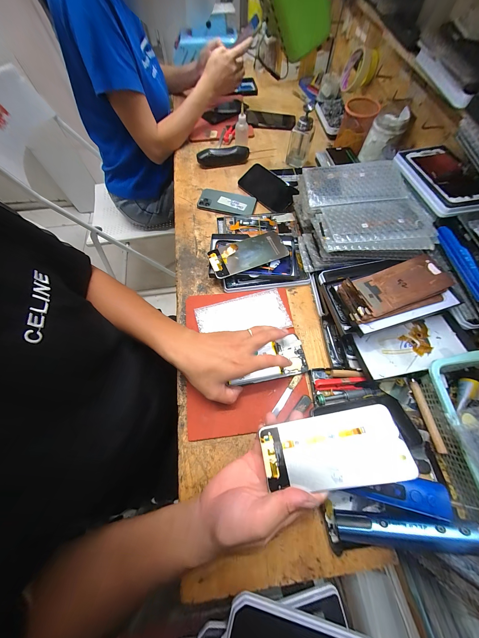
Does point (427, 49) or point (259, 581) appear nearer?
point (259, 581)

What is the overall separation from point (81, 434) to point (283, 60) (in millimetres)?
1104

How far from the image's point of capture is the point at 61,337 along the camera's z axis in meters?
0.234

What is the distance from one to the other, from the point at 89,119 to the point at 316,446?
892 mm

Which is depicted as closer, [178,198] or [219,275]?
[219,275]

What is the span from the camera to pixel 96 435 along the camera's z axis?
0.896 feet

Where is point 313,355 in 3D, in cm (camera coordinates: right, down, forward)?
(13.6, 6.6, 38.7)

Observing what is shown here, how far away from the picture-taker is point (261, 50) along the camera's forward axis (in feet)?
2.137

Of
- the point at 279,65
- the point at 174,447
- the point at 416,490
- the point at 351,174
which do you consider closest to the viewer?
the point at 416,490

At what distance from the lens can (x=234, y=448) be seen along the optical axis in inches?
12.79

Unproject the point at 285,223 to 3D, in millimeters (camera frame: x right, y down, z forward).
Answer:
(103, -215, 475)

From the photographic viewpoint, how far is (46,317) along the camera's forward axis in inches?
8.28

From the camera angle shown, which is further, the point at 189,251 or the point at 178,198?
the point at 178,198

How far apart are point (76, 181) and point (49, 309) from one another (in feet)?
4.748

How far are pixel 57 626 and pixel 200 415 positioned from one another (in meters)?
0.238

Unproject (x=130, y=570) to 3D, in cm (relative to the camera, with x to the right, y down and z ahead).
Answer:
(-12.3, 28.2, 23.6)

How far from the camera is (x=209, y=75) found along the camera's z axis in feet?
1.855

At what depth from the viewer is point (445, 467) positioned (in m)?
0.309

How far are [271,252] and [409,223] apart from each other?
8.98 inches

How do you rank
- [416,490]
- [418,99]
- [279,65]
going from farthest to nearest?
[279,65]
[418,99]
[416,490]

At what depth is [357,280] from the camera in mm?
351

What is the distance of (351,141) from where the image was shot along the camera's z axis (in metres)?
0.593

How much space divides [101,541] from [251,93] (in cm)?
111.5
